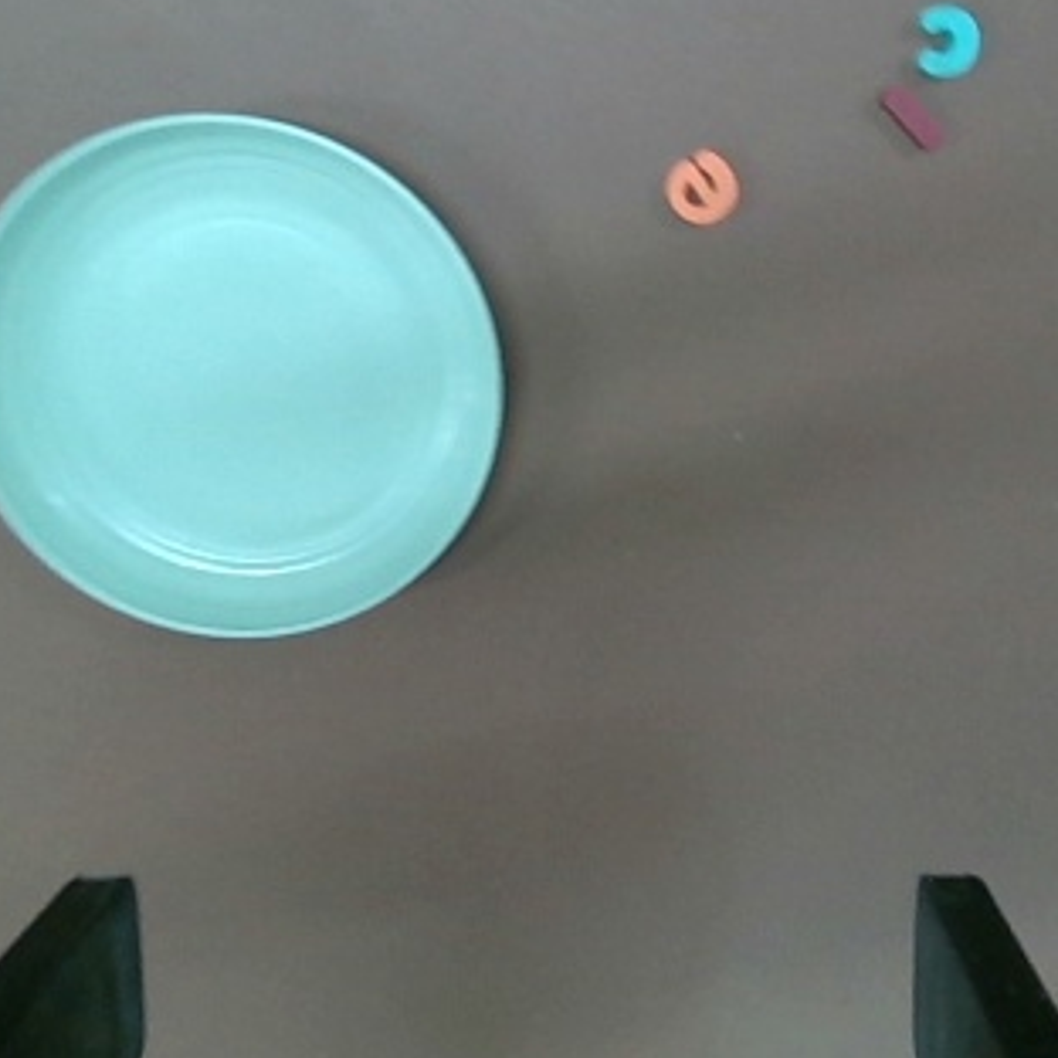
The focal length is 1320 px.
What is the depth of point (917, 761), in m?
0.562
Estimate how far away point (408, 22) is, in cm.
47.2
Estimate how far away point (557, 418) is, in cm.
51.4
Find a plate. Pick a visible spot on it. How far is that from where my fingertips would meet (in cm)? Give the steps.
Where the fingertips would meet: pixel (531, 905), depth ≈ 16.4 cm
Plate: pixel (232, 378), depth ≈ 49.6 cm
Ahead = object depth − fingertip depth = 49.6 − 16.4 = 33.2 cm
Right of the fingertips ≈ -13.4 cm
Down from the fingertips ≈ -7.4 cm
Total distance = √(ahead² + right² + down²) = √(33.2² + (-13.4)² + (-7.4)²) = 36.6 cm
